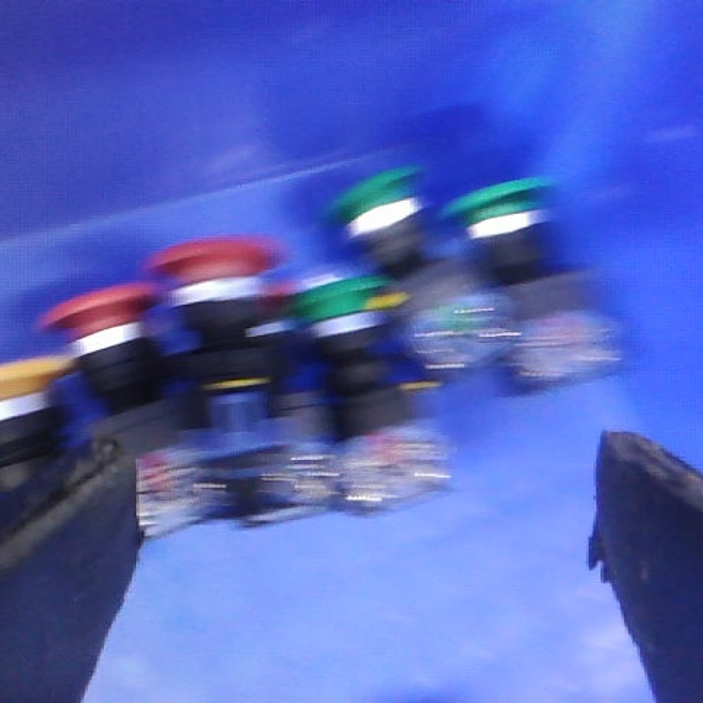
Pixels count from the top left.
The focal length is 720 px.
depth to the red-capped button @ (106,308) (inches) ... 8
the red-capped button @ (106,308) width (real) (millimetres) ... 11
